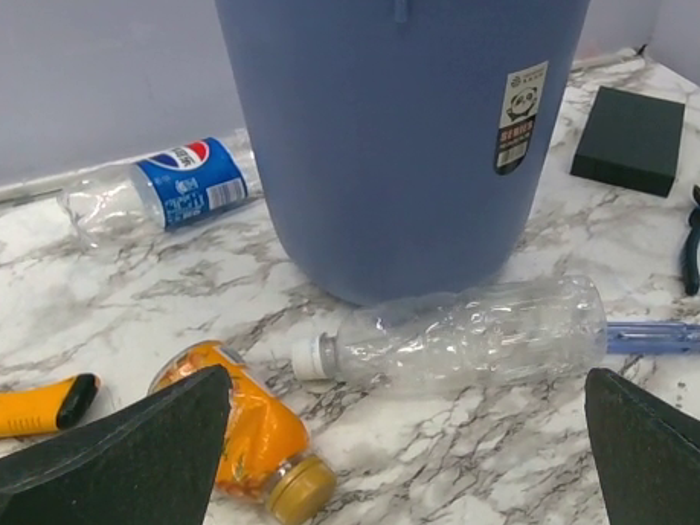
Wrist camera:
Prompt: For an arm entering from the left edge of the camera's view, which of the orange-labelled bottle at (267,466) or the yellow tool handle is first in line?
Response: the yellow tool handle

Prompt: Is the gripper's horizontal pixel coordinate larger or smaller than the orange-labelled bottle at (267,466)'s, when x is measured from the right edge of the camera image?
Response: smaller

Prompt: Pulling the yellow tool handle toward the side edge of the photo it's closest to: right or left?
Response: left

